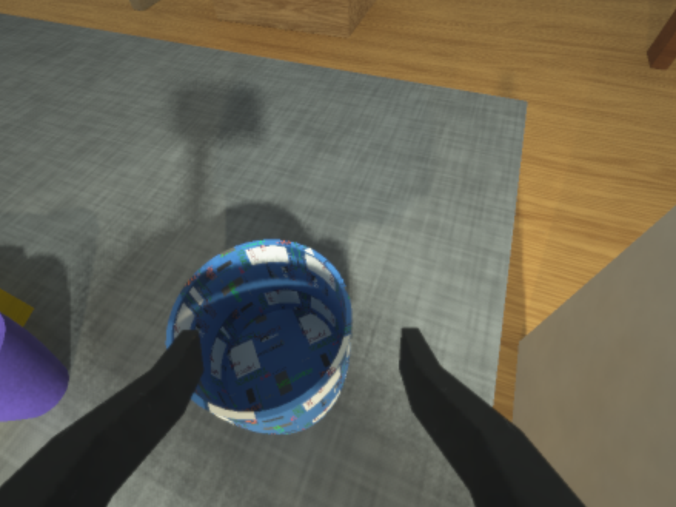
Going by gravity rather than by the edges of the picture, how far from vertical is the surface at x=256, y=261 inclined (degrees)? 0
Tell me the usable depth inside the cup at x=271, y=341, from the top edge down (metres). 0.083
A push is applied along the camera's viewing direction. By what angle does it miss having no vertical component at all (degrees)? 58
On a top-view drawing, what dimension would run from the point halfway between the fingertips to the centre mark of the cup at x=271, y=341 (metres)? 0.032
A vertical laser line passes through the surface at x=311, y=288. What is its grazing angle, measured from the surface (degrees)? 2
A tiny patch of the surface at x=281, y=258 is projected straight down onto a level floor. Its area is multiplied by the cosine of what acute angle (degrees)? 90
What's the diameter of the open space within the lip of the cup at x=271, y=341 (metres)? 0.086
